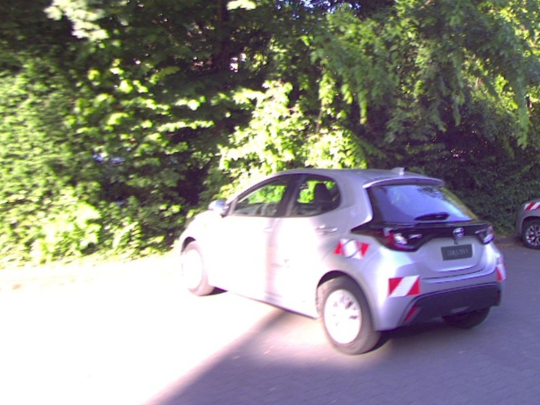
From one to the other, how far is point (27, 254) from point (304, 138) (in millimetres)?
4768

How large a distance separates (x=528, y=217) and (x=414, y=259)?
8.67 meters

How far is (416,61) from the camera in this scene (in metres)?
9.22

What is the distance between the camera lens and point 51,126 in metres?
7.92

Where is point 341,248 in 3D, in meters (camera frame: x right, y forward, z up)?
(0.61, 5.12, -0.37)

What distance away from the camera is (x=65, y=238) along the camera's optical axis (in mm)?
8163

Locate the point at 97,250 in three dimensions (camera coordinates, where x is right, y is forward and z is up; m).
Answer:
(-2.34, 8.53, -0.62)

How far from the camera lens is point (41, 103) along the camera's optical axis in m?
8.05

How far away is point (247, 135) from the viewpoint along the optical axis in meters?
10.3

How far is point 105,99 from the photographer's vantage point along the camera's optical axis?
827cm

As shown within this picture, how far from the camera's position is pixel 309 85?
33.1ft

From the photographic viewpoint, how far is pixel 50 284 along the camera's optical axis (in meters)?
7.28

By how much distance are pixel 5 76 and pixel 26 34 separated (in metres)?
0.57

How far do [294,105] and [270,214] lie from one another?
459 cm

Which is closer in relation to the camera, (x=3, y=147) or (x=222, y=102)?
(x=3, y=147)

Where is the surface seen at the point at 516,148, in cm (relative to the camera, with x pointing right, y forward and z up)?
(588, 1408, 123)

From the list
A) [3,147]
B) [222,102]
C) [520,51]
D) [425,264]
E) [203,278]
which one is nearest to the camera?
[425,264]

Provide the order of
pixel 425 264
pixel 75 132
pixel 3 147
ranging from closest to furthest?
1. pixel 425 264
2. pixel 3 147
3. pixel 75 132

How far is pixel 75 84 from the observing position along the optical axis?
8.16 m

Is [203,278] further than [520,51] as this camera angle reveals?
No

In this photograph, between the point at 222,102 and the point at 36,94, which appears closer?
the point at 36,94

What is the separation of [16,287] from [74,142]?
2071mm

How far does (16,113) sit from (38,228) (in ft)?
4.57
